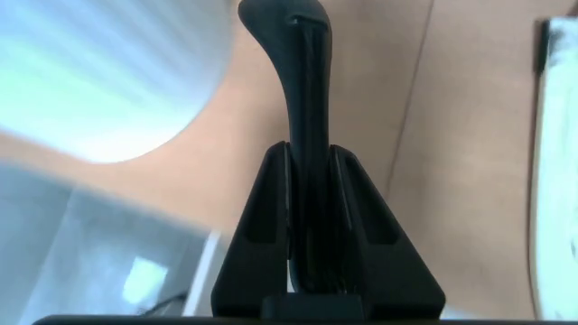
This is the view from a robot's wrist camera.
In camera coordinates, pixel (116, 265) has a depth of 1.152 m.
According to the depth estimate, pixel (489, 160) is 0.200 m from the camera.
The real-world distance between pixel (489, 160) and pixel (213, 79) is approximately 0.198 m.
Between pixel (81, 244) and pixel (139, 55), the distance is 1.357 m.
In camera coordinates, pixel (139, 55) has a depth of 0.154 m.
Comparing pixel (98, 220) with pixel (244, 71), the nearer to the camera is pixel (244, 71).
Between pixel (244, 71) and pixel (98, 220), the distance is 1.263 m.
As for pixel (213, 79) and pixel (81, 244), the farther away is pixel (81, 244).
